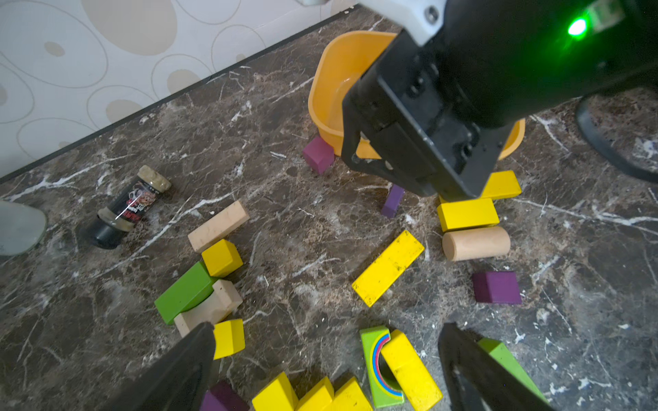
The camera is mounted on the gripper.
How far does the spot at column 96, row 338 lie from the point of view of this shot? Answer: Maybe 27.4 cm.
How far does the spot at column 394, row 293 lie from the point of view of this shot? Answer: Maybe 26.6 cm.
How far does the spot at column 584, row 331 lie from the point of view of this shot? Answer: Maybe 23.9 cm.
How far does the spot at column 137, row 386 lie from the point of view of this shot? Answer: Maybe 6.3 cm.
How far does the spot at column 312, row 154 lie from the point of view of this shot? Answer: Maybe 30.2 cm.
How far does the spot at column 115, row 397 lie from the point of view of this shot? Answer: Maybe 25.3 cm.
